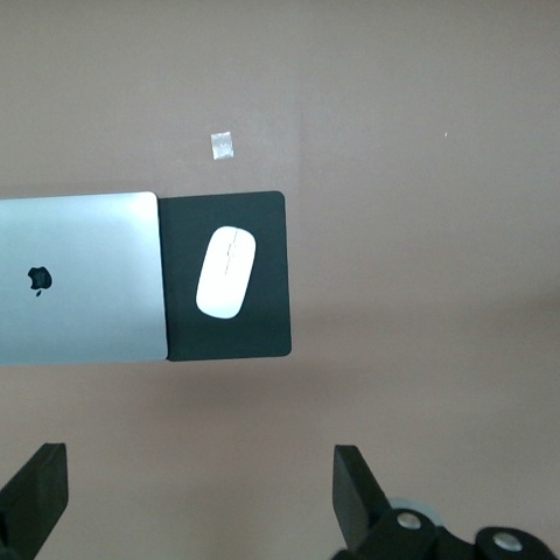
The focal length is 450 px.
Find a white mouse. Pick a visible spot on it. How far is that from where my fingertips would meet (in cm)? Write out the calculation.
Where the fingertips would meet: pixel (201, 456), depth ≈ 16.4 cm
White mouse: pixel (230, 253), depth ≈ 55.6 cm
Ahead = object depth - fingertip depth = 55.6 - 16.4 = 39.2 cm
Right of the fingertips ≈ 1.1 cm
Down from the fingertips ≈ -10.1 cm
Distance = √(ahead² + right² + down²) = √(39.2² + 1.1² + (-10.1)²) = 40.5 cm
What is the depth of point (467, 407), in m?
0.581
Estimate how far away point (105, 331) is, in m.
0.568
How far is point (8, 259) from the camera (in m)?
0.557
